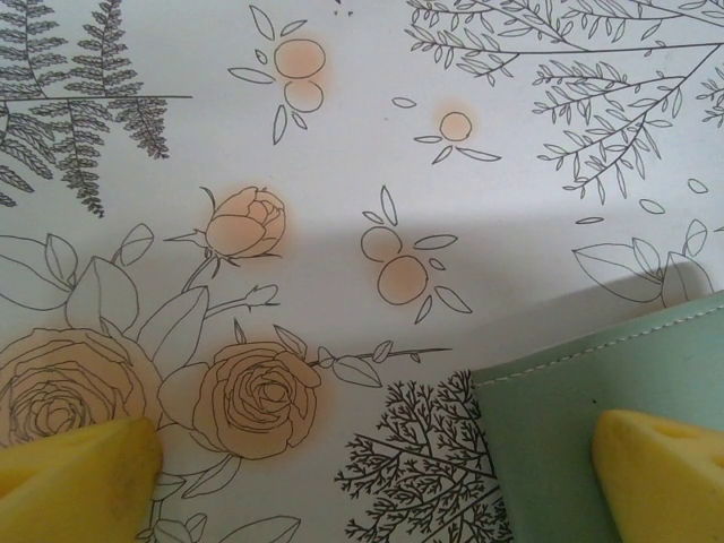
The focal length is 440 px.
Question: camera to the spot at (662,198) distance pls
I need it in centimetres.
Answer: 11.8 centimeters.

Question: Which is more close to camera, the spot at (356,244) or the spot at (120,454)?
Answer: The spot at (120,454).

Question: depth check: the spot at (641,108) vs the spot at (148,472), which is farther
Answer: The spot at (641,108).

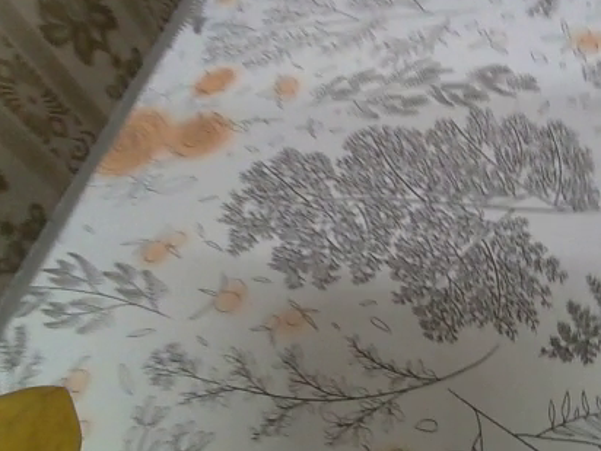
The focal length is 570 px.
Question: camera to the spot at (518,346) distance pls
I need it in centimetres.
Answer: 18.5 centimeters.

Question: Which is more close to camera, the spot at (565,285) or the spot at (126,140)?
Answer: The spot at (565,285).

Question: depth check: the spot at (206,18) vs the spot at (372,448), which is farther
Answer: The spot at (206,18).

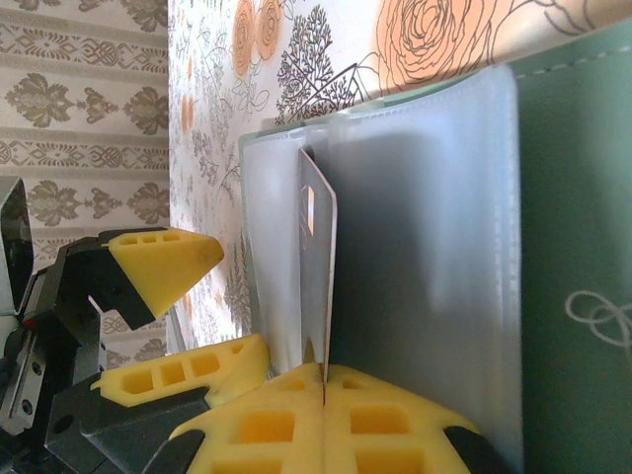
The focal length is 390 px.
Question: camera to the spot at (40,32) distance pls
I need it in centimetres.
Answer: 48.4 centimeters.

Question: Which is more close to camera, the spot at (132,368) or the spot at (222,437)?
Answer: The spot at (222,437).

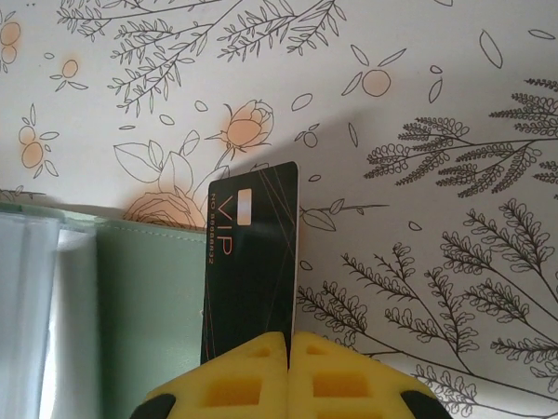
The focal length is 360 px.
Question: camera to the spot at (191,241) distance pls
I need it in centimetres.
Answer: 13.6 centimeters.

Question: Which is more close to camera, the spot at (232,118) or the spot at (405,397)?
Answer: The spot at (405,397).

